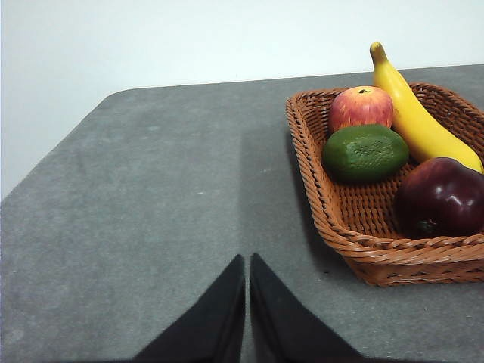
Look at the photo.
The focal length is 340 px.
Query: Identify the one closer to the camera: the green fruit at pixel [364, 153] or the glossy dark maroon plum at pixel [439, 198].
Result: The closer one is the glossy dark maroon plum.
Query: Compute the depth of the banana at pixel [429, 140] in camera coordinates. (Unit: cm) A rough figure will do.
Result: Depth: 34 cm.
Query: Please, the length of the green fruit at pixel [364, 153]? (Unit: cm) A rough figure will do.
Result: I'd say 8 cm.
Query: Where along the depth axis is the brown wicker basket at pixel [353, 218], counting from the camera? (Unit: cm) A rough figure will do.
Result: It's 30 cm away.
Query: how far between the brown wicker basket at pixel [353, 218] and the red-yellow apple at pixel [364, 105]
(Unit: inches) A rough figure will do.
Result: Just about 5 in.
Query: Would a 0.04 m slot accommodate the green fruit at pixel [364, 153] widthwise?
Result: No
